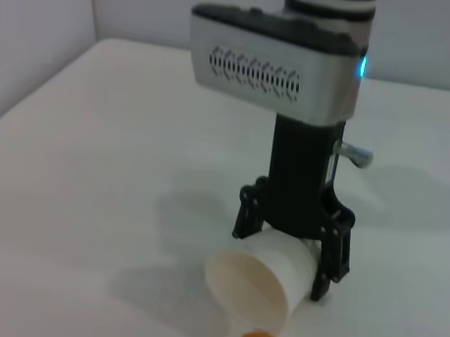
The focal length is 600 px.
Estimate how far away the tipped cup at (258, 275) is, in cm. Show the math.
True size: about 7.4 cm
Edges: (230, 314), (288, 235)
Size in the image = sqrt((288 - 230)^2 + (314 - 235)^2) = 98 px
Distance = focal length * true size / size in the image = 600 * 7.4 / 98 = 45.3 cm
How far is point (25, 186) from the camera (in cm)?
56.1
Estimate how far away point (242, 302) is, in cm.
45.0
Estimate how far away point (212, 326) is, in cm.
44.6
